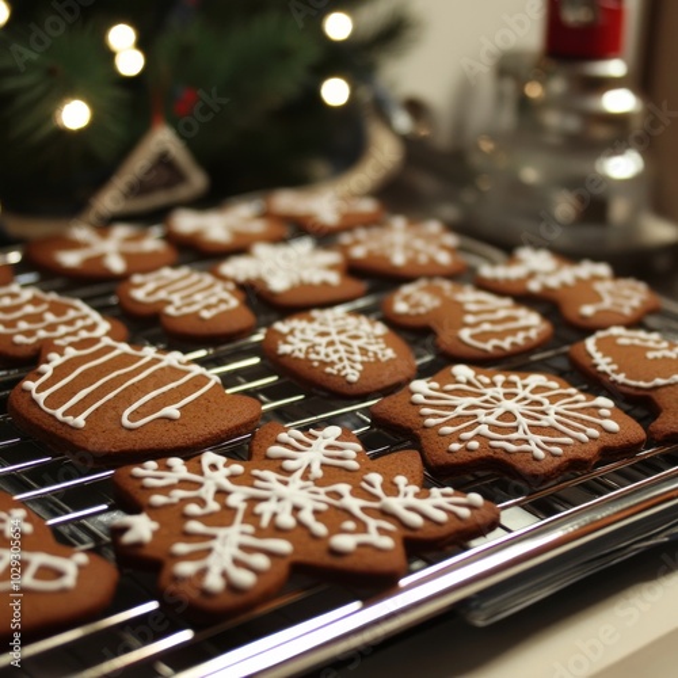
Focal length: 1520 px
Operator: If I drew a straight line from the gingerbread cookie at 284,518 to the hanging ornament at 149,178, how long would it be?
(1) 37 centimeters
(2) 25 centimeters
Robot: (2)
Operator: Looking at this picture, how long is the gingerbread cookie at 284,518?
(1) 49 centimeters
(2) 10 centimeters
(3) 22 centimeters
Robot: (2)
